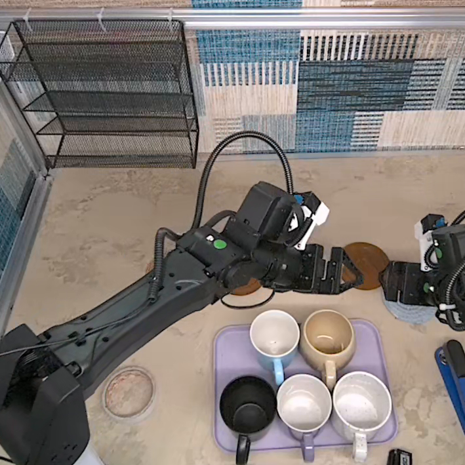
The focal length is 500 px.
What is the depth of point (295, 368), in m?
0.891
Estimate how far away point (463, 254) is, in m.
0.669
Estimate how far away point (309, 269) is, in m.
0.679
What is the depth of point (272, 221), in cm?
62.9
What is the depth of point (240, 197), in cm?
115.9
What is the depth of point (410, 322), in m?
0.951
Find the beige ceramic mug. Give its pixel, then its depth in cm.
(327, 340), 91.4 cm
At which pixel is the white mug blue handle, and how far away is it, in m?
(274, 335), 0.911 m
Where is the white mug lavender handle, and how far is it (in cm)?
(304, 402), 83.7 cm
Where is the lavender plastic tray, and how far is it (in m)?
(235, 354), 0.903 m
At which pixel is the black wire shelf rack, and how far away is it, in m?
(117, 96), 1.132 m
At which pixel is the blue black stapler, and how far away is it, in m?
(458, 376), 0.837 m
